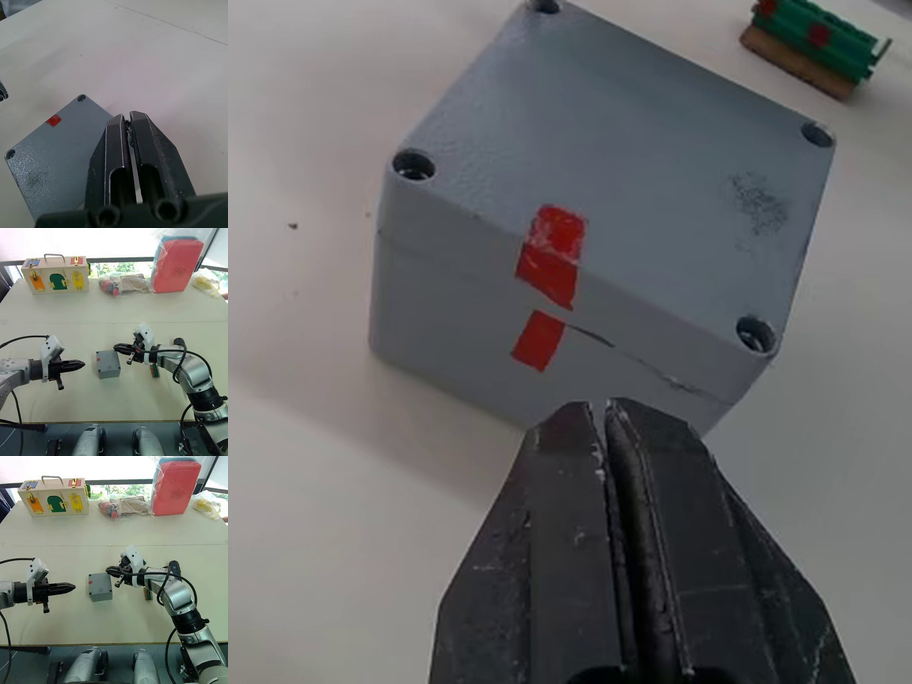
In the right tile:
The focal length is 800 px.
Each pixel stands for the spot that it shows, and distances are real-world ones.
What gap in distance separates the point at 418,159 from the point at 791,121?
0.272 feet

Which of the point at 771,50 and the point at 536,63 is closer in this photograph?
the point at 536,63

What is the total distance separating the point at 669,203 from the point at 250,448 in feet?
0.325

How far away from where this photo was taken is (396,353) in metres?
0.178

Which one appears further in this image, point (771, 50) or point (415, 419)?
point (771, 50)

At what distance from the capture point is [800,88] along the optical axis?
0.293m

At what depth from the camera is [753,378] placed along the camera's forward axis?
148mm

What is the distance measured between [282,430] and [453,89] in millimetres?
79

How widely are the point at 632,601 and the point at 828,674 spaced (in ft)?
0.052

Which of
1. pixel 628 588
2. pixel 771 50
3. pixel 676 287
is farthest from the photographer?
pixel 771 50

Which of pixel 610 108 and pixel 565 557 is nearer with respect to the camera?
pixel 565 557

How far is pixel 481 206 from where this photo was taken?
5.60 inches

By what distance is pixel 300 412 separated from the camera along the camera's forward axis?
169 mm

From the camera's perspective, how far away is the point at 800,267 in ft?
0.521

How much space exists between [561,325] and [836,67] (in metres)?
0.196

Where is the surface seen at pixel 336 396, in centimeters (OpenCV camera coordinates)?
(-5.2, 1.2, 17.4)

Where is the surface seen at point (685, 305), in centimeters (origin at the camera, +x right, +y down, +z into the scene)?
(2.0, -0.6, 14.4)

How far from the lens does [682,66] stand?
179mm

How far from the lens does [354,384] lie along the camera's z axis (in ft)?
0.580

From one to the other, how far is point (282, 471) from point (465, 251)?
0.061 meters

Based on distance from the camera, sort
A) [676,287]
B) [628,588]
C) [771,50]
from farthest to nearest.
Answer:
[771,50] → [676,287] → [628,588]

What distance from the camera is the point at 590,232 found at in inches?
5.77

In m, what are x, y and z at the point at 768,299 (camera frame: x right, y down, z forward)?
(0.036, -0.008, 0.150)
